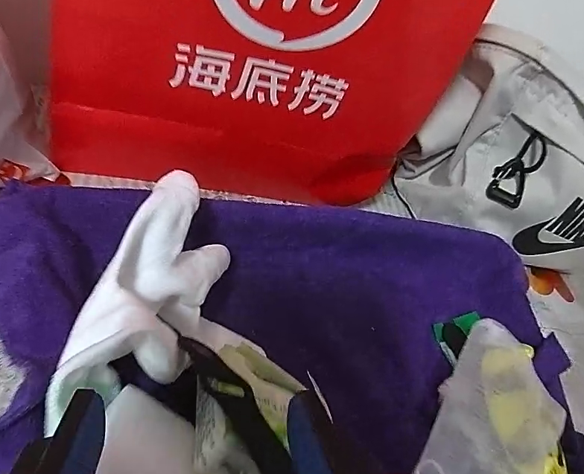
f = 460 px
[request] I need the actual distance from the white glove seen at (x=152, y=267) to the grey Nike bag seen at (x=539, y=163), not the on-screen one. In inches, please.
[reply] Around 12.0 in.
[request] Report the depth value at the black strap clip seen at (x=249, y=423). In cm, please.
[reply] Around 14.2 cm.
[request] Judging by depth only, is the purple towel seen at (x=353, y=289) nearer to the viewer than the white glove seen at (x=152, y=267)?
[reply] No.
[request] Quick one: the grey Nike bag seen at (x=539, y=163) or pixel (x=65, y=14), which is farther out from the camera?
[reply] The grey Nike bag seen at (x=539, y=163) is more distant.
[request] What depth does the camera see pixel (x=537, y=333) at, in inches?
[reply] Maybe 11.8 in.
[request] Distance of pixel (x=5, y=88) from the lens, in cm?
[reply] Somewhere near 21.0 cm.
